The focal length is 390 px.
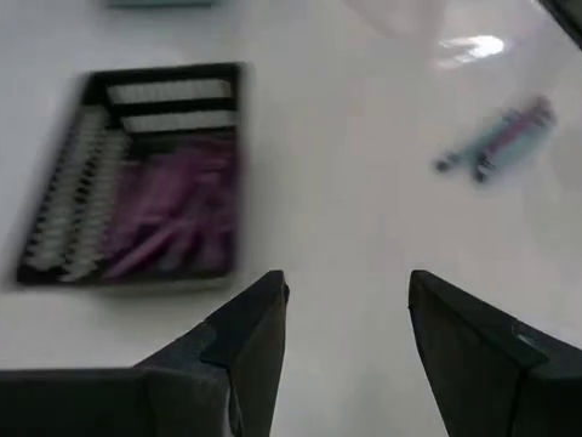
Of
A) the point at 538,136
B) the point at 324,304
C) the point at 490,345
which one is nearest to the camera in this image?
the point at 490,345

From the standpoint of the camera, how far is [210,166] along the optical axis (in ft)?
0.900

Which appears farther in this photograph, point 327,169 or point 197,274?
point 327,169

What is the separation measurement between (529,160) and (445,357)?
247 mm

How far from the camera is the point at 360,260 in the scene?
9.44 inches

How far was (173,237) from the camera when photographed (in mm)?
245

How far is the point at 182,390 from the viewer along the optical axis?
0.043 meters

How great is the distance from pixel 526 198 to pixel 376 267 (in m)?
0.117

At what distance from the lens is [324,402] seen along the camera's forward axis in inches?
7.80

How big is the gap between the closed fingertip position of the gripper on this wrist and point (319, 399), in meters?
0.116

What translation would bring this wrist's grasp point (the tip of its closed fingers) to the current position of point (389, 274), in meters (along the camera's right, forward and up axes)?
(0.044, 0.125, -0.014)

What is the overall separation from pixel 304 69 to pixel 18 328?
0.901ft

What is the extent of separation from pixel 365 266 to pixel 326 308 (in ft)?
0.118

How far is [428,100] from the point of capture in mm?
310

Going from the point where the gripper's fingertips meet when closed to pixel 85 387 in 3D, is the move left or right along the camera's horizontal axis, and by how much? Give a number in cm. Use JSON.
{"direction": "left", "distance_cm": 3.5}

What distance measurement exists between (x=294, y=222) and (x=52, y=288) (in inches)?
5.37

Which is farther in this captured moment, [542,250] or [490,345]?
[542,250]

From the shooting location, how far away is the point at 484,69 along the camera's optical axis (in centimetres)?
32.6

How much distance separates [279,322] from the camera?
0.303ft

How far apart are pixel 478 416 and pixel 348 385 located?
0.468 ft

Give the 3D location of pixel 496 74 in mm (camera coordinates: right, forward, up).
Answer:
(174, 323, 122)

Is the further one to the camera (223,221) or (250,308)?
(223,221)

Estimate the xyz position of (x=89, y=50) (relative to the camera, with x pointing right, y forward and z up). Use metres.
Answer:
(-0.183, 0.366, 0.153)

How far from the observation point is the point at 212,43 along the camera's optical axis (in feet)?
1.194

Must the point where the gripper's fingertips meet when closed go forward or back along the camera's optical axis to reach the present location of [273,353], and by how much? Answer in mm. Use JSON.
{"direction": "back", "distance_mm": 23}

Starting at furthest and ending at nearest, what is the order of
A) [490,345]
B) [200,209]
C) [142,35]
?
[142,35]
[200,209]
[490,345]

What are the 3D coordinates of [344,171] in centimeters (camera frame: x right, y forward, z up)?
(3.8, 27.7, 3.3)
